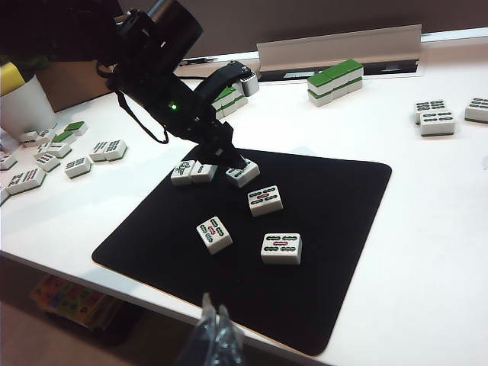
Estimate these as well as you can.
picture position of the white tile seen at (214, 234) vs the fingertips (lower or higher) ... higher
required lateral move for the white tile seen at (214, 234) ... left
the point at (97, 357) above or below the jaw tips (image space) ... below
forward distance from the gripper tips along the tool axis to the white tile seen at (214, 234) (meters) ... 0.28
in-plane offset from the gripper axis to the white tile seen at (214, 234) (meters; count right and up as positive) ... [-0.04, -0.21]
